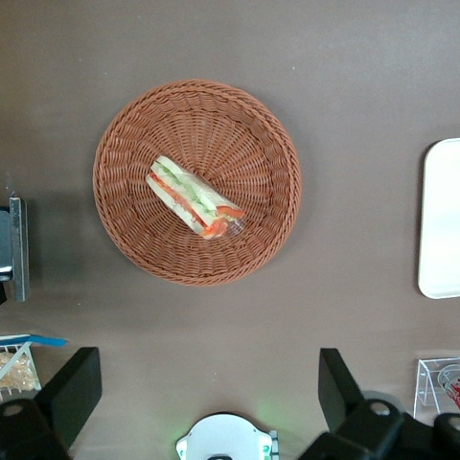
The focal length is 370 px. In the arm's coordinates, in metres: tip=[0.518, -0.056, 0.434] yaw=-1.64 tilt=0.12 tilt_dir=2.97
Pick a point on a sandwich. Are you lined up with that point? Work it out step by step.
Sandwich: pixel (206, 211)
Where the gripper would land: (233, 191)
Offset right in the image ≈ -0.032 m
Offset up in the image ≈ -0.007 m
Image right, in the arm's axes = (cos(yaw), sin(yaw)) = (cos(-1.64), sin(-1.64)) = (-0.069, -0.998)
Image up, in the arm's axes = (-sin(yaw), cos(yaw)) = (0.998, -0.069)
Move = offset right × image right + offset up × image up = -0.032 × (-0.069, -0.998) + (-0.007) × (0.998, -0.069) = (-0.005, 0.032) m
Goal = tip + move = (0.518, -0.056) + (-0.005, 0.032) = (0.513, -0.024) m
Distance to move = √((-0.005)² + 0.032²) = 0.032 m
Lined up (within 0.02 m)? 0.032 ≥ 0.02, so no
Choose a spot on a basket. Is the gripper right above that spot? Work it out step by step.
Basket: pixel (211, 126)
Where the gripper would land: (233, 191)
Offset right in the image ≈ -0.032 m
Offset up in the image ≈ 0.094 m
Image right, in the arm's axes = (cos(yaw), sin(yaw)) = (cos(-1.64), sin(-1.64)) = (-0.069, -0.998)
Image up, in the arm's axes = (-sin(yaw), cos(yaw)) = (0.998, -0.069)
Move = offset right × image right + offset up × image up = -0.032 × (-0.069, -0.998) + 0.094 × (0.998, -0.069) = (0.096, 0.025) m
Goal = tip + move = (0.518, -0.056) + (0.096, 0.025) = (0.614, -0.031) m
Distance to move = √(0.096² + 0.025²) = 0.099 m
Lined up (within 0.02 m)? 0.099 ≥ 0.02, so no
